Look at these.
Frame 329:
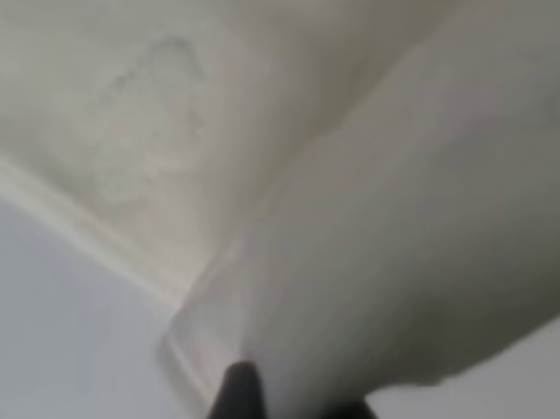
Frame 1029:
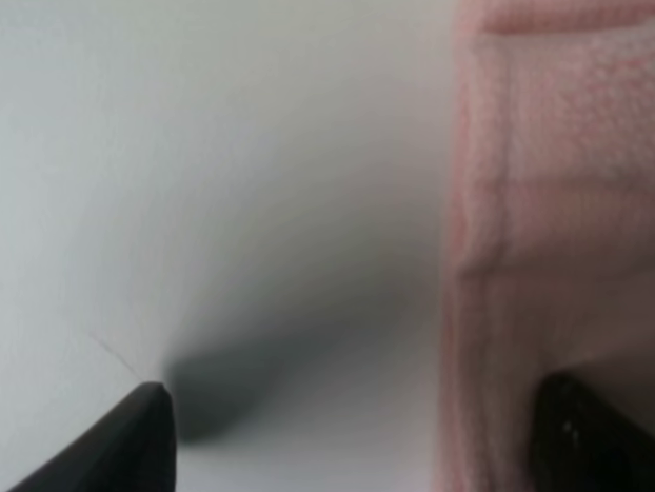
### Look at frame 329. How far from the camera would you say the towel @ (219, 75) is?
19.2 centimetres

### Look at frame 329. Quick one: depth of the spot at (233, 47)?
19.2 centimetres

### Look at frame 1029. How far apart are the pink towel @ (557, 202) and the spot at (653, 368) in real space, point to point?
4.0 centimetres

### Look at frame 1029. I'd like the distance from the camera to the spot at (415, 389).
13.1 centimetres

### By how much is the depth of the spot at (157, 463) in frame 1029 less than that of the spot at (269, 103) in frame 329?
8.2 centimetres

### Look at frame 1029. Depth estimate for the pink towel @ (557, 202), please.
11.8 centimetres

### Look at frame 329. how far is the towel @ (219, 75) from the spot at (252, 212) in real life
3.4 centimetres

